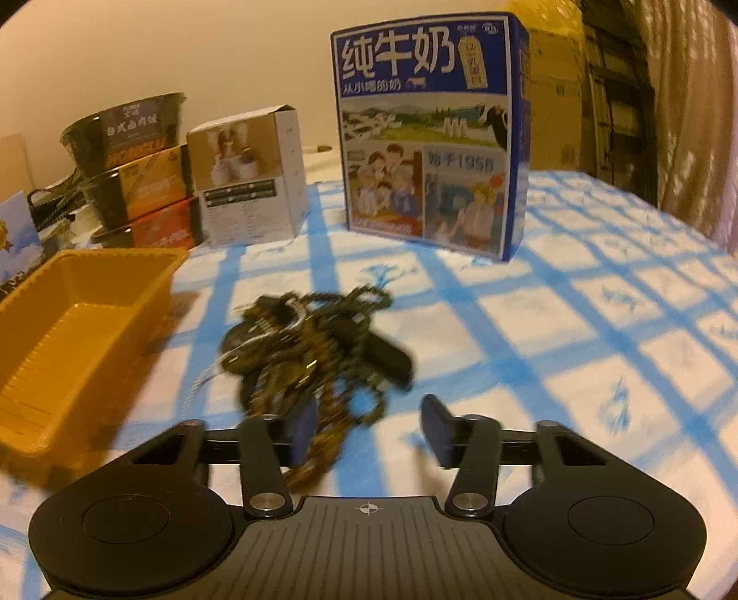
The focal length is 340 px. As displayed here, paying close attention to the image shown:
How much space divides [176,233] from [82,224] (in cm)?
59.4

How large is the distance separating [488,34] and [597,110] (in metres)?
1.237

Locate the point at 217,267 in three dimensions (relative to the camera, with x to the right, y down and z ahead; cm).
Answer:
(-19.5, -6.6, 41.2)

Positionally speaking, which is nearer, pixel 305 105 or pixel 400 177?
pixel 400 177

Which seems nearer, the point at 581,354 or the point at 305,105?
the point at 581,354

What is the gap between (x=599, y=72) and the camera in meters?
0.893

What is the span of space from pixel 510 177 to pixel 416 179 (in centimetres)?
11.2

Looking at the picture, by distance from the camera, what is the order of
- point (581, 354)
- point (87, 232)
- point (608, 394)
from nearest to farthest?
point (608, 394)
point (581, 354)
point (87, 232)

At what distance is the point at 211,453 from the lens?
0.260ft

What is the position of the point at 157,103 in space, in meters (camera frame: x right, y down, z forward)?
(-0.303, -0.308, 0.350)

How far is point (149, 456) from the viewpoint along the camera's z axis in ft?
0.221

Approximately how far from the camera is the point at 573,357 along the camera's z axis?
231mm

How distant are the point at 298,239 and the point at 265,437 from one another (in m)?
0.409

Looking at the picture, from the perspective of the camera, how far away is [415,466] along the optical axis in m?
0.176

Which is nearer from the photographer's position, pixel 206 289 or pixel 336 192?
pixel 206 289

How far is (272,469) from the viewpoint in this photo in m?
0.067

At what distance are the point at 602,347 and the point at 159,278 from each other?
392 mm

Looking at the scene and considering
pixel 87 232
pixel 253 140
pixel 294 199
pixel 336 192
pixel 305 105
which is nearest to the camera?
pixel 253 140

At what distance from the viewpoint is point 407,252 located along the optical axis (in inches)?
15.80

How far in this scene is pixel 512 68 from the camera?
0.809 ft

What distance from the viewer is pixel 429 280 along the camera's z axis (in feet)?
1.126

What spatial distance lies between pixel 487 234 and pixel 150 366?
0.371 m

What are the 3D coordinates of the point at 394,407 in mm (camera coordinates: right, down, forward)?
(16, 56, 213)
